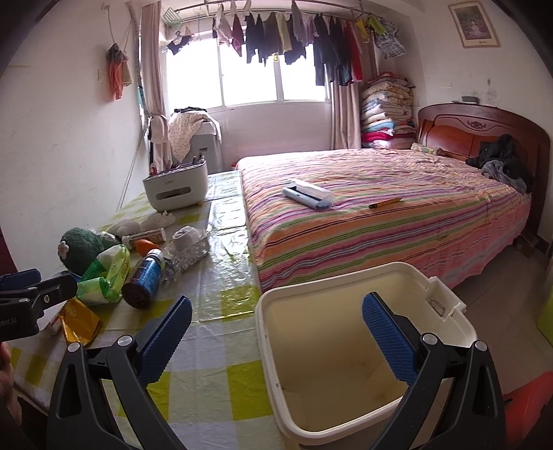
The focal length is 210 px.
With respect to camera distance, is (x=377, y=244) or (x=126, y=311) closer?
(x=126, y=311)

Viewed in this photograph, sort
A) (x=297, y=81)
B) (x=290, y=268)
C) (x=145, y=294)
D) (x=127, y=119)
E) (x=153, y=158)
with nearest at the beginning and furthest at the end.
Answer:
(x=145, y=294) → (x=290, y=268) → (x=127, y=119) → (x=153, y=158) → (x=297, y=81)

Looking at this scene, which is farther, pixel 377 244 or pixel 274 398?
pixel 377 244

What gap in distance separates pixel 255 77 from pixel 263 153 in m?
1.130

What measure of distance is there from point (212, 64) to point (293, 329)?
3154 mm

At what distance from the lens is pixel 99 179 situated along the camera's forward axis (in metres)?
0.828

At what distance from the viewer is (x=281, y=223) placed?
1.368 feet

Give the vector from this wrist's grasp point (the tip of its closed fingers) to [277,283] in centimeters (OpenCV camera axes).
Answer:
(-0.2, 5.2, 25.6)

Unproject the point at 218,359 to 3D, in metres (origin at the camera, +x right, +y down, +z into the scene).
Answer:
(-0.055, 0.115, 0.167)

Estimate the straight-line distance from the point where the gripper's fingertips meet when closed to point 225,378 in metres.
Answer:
0.100

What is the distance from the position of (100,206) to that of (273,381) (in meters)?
1.207

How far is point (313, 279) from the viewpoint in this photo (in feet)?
1.390

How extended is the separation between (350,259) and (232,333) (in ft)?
1.007

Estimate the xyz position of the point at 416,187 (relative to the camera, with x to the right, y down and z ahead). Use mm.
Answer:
(456, -157, 575)

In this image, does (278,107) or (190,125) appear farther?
(278,107)

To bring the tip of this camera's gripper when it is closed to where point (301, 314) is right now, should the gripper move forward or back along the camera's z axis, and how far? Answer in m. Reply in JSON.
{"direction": "forward", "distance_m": 0.107}

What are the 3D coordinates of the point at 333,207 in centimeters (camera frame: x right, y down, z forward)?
(12.8, -6.3, 46.7)

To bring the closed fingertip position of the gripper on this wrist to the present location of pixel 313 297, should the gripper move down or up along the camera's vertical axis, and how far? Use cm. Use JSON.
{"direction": "down", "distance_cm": 3.5}

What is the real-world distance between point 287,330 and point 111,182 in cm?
130.0

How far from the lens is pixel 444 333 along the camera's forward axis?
6.86 inches

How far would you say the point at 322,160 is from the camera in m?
1.083

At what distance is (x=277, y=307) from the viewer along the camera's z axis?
0.745ft

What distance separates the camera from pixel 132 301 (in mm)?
214

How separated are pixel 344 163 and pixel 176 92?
2541 mm

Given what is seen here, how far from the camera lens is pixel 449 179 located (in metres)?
0.682

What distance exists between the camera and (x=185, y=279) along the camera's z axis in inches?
11.23

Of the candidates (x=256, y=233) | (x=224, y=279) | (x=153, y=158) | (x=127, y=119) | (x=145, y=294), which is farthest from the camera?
(x=153, y=158)
